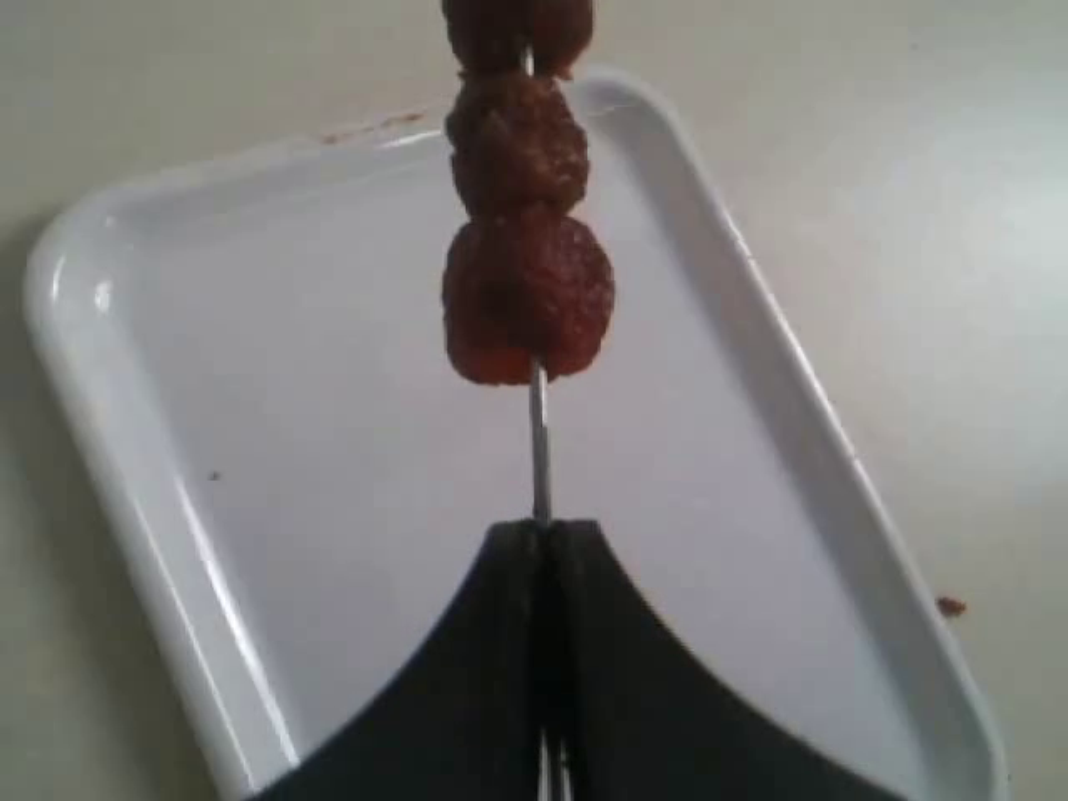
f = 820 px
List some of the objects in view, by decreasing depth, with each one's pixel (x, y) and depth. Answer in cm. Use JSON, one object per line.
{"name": "white tray", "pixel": [286, 454], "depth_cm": 20.6}
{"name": "red meatball", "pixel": [514, 136], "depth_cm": 10.8}
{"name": "red meatball", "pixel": [536, 282], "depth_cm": 10.7}

